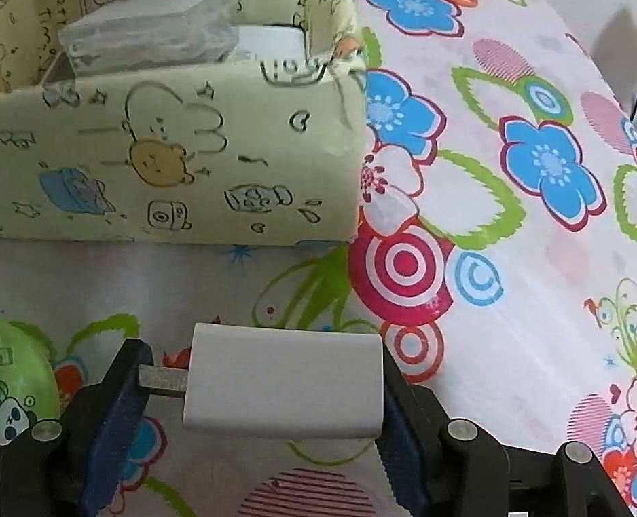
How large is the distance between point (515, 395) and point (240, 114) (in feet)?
0.521

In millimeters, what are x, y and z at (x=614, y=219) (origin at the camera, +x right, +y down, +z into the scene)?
(187, -21, 213)

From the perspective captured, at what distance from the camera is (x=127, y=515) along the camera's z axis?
0.130 metres

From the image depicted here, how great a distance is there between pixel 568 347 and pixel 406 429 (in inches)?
5.57

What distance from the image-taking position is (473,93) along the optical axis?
246 millimetres

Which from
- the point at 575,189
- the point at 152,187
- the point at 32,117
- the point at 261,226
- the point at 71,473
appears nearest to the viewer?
the point at 71,473

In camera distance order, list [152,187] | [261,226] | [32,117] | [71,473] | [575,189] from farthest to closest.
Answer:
[575,189]
[261,226]
[152,187]
[32,117]
[71,473]

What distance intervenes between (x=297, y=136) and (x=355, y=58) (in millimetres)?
28

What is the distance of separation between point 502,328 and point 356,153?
11.1 cm

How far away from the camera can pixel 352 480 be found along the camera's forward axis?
14.6 cm

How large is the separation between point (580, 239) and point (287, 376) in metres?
0.197

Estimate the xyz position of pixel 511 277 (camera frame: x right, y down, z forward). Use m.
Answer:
(0.095, 0.010, 0.190)

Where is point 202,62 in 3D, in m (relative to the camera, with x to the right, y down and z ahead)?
(-0.052, -0.092, 0.176)

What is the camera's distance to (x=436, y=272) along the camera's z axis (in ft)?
0.615

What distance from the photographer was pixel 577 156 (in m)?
0.232

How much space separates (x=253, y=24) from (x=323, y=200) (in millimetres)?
147

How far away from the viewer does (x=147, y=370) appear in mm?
96

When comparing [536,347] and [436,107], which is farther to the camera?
[436,107]

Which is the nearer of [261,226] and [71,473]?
[71,473]

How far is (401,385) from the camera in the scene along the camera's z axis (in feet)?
0.306

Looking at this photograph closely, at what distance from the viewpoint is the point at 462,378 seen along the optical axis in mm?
167

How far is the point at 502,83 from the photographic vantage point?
25.5 centimetres

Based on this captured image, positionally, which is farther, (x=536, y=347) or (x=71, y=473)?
(x=536, y=347)
